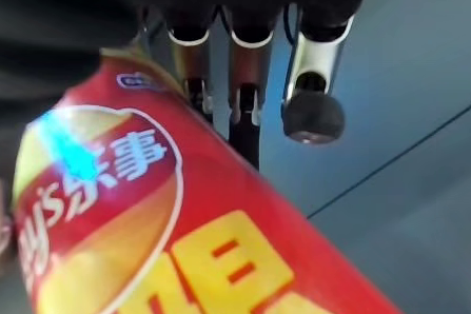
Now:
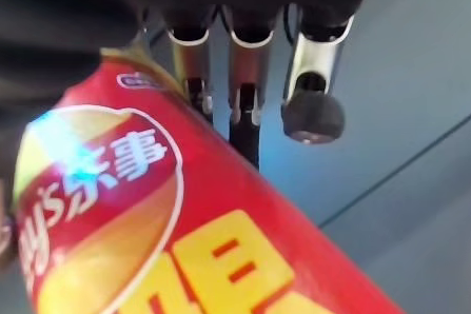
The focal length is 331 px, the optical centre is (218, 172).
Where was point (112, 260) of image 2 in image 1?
moved
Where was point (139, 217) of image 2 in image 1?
moved
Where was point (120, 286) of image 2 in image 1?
moved
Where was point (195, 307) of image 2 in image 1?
moved
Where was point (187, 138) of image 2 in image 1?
on the gripper
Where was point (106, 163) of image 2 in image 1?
moved
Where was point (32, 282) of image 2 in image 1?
on the gripper
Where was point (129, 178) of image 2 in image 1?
moved
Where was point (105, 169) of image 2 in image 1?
moved
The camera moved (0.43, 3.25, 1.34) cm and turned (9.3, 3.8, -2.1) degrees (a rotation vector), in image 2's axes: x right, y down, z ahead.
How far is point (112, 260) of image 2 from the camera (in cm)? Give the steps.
Match in image 1: it moved, so can't triangulate
Estimated depth ≈ 7.2 cm
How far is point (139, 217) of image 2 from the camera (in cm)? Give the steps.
Match in image 1: it moved, so can't triangulate
Estimated depth ≈ 7.6 cm
